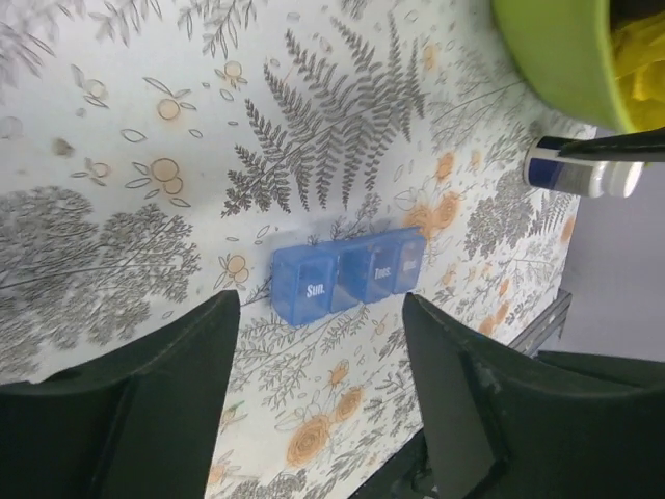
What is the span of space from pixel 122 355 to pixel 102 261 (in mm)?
91

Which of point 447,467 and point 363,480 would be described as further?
point 363,480

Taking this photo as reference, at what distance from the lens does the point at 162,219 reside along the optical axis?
174 millimetres

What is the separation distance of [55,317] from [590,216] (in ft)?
2.162

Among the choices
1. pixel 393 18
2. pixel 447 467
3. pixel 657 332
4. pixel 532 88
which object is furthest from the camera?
pixel 657 332

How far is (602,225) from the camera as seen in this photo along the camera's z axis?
1.910ft

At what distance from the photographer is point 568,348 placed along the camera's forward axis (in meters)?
0.707

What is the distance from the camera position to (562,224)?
53.7 centimetres

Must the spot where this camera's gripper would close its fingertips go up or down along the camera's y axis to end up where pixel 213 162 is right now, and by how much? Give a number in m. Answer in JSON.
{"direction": "up", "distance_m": 0.058}

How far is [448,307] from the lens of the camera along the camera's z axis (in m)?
0.383

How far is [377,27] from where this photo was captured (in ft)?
0.724

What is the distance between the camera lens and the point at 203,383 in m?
0.109

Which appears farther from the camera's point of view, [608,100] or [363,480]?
[363,480]

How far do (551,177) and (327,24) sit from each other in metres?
0.285

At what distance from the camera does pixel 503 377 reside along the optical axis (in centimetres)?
7.3

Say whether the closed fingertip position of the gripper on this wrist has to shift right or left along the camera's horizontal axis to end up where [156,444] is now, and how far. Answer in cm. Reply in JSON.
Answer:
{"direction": "left", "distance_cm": 3.2}

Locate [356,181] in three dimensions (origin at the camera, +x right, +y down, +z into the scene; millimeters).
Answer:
(20, -43, 247)

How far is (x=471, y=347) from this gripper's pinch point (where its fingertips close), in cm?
6.7

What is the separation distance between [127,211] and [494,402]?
149 mm

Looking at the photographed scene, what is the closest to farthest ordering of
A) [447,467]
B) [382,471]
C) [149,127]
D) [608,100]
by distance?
[447,467] → [149,127] → [608,100] → [382,471]

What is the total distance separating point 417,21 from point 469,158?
123 millimetres

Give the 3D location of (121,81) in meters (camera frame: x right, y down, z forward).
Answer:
(-0.074, -0.063, 0.148)

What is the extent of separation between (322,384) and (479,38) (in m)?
0.268

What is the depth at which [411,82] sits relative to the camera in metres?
0.253

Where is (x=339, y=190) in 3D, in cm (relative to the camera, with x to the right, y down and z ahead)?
(0.9, -3.7, 24.0)

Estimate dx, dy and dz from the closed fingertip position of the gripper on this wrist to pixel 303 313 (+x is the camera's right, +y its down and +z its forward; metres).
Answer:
(-0.010, 0.014, 0.069)

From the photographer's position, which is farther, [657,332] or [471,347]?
[657,332]
